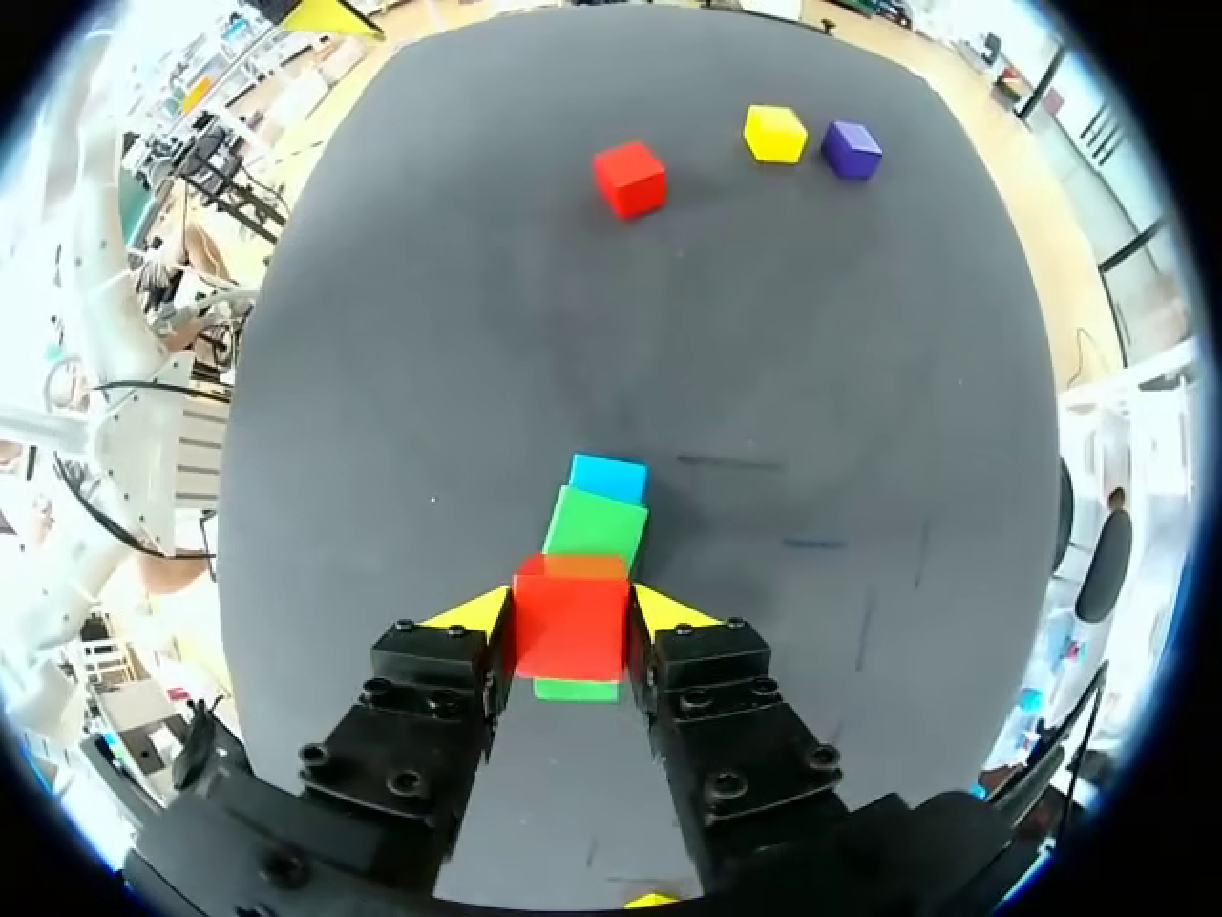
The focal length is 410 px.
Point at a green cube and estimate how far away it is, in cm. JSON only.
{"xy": [592, 524], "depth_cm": 13.1}
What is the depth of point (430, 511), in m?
0.201
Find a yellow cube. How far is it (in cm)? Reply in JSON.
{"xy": [774, 132], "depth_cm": 17.1}
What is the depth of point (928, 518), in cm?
16.2
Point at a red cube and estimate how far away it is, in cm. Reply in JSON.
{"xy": [631, 176], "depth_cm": 17.5}
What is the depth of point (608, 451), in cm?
19.2
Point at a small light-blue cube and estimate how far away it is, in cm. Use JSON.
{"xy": [613, 478], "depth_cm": 16.0}
